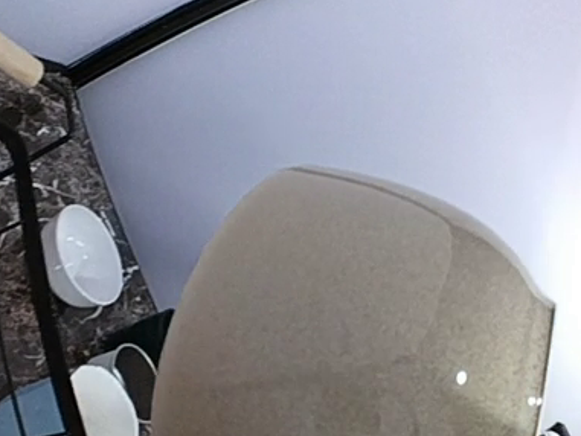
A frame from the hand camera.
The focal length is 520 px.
Along the camera's viewing axis, the spot at pixel (244, 407) is 3 in out.
The range from the camera to the spot at pixel (357, 264) is 3 in.
The distance from the camera to the spot at pixel (148, 133) is 31 in.
The range from the camera to the spot at pixel (133, 371) is 19 in.
